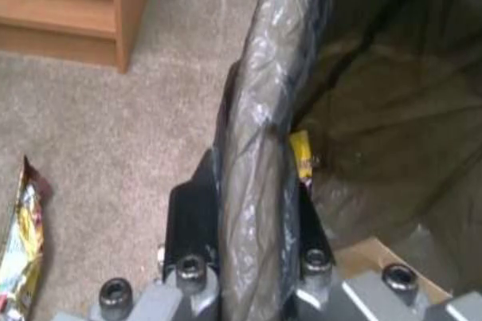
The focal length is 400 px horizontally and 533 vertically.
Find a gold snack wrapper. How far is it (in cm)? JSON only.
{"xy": [15, 252], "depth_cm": 54.6}
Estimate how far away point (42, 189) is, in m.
0.62
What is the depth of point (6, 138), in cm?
67.4
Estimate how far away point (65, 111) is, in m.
0.73
